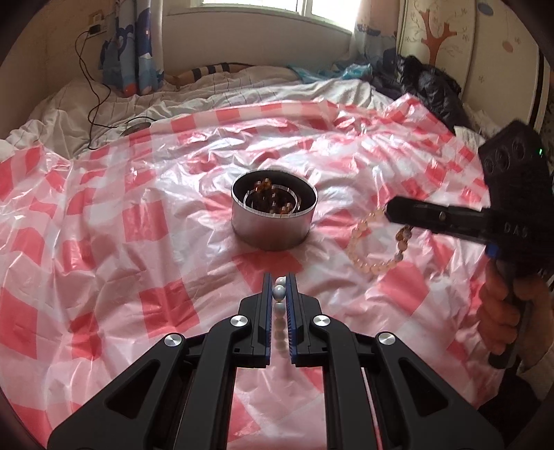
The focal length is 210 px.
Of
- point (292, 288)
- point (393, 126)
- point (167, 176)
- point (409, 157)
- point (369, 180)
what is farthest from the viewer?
point (393, 126)

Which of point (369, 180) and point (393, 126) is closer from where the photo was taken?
point (369, 180)

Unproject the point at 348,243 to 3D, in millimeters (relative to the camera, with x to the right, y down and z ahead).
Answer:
(85, 21, 240)

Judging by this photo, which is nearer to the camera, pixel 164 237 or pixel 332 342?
pixel 332 342

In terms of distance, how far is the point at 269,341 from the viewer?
0.244ft

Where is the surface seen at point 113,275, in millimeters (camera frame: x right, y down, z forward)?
(-166, 51, 168)

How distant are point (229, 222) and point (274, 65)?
1.092m

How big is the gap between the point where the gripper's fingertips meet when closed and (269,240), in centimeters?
9.7

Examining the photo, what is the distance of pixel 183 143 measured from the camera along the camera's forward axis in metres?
0.371

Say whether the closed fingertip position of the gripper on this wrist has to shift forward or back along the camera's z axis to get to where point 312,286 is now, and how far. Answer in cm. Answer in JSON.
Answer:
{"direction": "forward", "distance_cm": 6.8}

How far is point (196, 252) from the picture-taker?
0.708 ft

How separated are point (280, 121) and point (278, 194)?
30.9cm

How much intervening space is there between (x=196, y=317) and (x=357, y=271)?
0.558 feet

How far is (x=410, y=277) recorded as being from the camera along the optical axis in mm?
200

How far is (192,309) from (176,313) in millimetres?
17

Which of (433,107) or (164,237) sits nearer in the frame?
(164,237)

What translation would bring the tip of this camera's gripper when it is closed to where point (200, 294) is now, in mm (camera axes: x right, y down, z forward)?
(-71, 31, 58)

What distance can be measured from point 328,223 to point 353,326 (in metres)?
0.134

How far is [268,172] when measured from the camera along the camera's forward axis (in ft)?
0.893

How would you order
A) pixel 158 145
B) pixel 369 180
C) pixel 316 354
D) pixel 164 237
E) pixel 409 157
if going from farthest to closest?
pixel 409 157 → pixel 158 145 → pixel 369 180 → pixel 164 237 → pixel 316 354

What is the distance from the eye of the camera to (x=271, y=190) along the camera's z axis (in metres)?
0.264

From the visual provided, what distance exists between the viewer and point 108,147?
0.375 m

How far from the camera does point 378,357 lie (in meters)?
0.059

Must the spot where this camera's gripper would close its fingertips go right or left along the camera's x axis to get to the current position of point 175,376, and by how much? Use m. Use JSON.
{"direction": "left", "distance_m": 0.033}

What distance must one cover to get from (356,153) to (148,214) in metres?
0.378

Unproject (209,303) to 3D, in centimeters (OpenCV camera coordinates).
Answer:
(-6.2, 7.2, 18.3)

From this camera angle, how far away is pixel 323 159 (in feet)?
1.257
